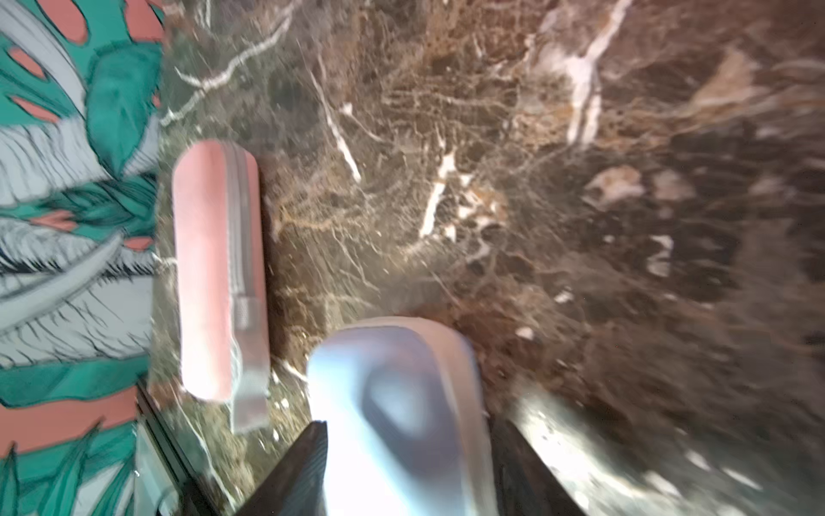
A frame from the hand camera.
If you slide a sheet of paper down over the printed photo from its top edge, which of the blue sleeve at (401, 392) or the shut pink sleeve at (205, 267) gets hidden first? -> the shut pink sleeve
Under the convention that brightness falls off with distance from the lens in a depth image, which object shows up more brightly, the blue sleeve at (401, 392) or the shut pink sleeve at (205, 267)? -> the blue sleeve
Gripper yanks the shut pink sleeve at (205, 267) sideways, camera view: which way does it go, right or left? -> right
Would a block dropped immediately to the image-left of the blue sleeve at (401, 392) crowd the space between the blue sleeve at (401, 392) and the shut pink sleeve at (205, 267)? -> yes
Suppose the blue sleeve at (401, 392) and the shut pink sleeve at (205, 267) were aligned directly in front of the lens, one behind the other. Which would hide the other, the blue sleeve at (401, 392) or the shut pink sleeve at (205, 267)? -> the blue sleeve
